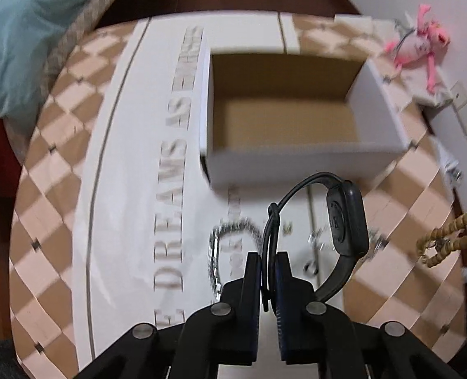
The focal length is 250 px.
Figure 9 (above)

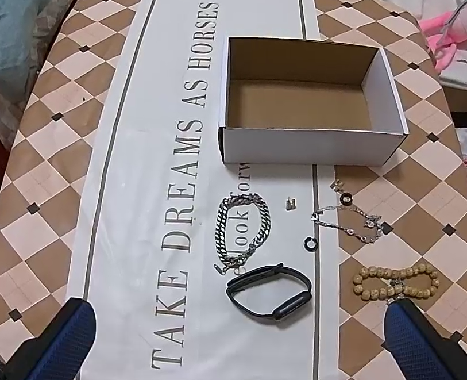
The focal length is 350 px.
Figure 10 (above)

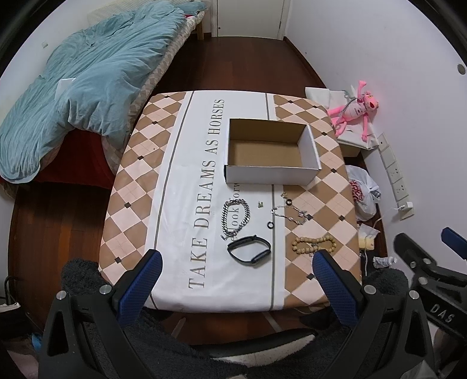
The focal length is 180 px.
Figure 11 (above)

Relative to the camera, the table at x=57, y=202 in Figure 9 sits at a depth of 24 cm.
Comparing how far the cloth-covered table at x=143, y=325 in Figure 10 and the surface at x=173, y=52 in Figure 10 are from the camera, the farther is the surface at x=173, y=52 in Figure 10.
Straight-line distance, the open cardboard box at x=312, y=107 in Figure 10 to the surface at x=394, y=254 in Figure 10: 19 cm.
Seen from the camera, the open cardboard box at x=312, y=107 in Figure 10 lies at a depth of 40 cm.
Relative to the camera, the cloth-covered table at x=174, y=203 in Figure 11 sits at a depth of 36 cm.
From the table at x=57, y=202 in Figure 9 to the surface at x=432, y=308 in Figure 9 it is 44 cm.
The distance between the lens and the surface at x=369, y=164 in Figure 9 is 21 cm.
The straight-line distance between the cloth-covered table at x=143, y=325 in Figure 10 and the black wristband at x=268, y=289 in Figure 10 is 12 cm.
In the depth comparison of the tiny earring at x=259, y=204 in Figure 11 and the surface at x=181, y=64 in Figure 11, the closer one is the tiny earring at x=259, y=204 in Figure 11.
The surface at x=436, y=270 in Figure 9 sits 21 cm from the camera.
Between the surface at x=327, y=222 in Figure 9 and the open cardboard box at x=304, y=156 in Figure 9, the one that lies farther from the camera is the surface at x=327, y=222 in Figure 9.
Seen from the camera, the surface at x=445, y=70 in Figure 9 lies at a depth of 58 cm.
